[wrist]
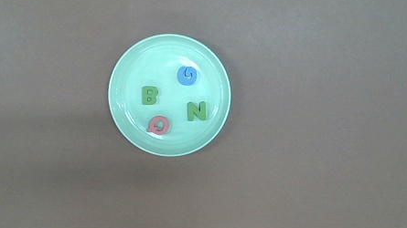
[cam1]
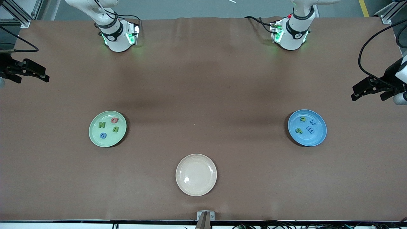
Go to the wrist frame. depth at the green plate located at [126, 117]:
596 millimetres
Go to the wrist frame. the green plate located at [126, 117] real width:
199 millimetres
